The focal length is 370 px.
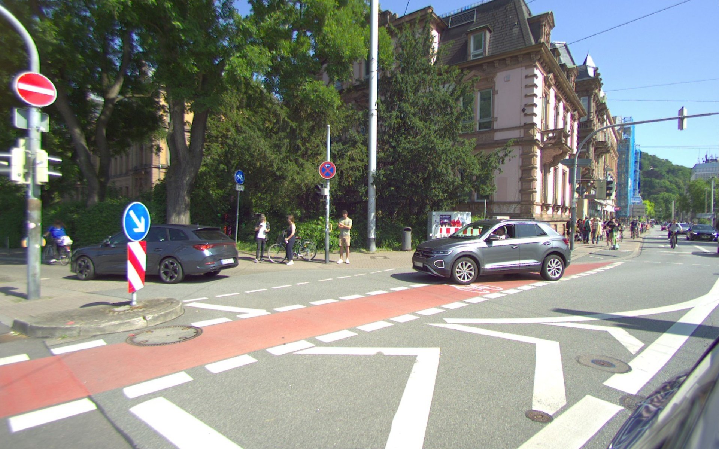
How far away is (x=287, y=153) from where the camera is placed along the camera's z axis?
15947mm

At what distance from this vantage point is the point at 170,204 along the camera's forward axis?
16.3m

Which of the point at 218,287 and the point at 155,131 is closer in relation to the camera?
the point at 218,287

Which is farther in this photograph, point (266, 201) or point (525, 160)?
point (525, 160)

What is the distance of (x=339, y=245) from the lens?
13342 mm

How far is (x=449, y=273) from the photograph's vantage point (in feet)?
28.8

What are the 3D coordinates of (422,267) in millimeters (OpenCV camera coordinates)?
(1733, 1162, 9421)

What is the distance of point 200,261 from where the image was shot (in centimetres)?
899

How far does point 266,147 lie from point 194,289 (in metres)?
8.13

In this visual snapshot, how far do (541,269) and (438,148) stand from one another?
6.15m

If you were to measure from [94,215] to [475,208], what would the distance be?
19.7 meters

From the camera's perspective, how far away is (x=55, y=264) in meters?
14.5

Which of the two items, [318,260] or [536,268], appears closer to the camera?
[536,268]

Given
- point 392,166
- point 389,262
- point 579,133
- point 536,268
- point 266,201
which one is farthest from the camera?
point 579,133

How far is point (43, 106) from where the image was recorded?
283 inches

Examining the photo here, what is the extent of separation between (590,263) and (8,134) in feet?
84.6

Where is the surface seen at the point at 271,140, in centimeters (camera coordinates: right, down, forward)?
(-345, -318, 1539)

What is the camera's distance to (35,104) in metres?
7.09

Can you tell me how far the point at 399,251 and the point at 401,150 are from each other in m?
4.18

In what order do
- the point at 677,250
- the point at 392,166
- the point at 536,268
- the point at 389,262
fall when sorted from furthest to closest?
the point at 677,250 → the point at 392,166 → the point at 389,262 → the point at 536,268

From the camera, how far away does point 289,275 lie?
35.7ft

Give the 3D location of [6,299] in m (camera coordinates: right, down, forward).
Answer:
(-6.86, 1.51, 7.33)

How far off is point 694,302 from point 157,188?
798 inches
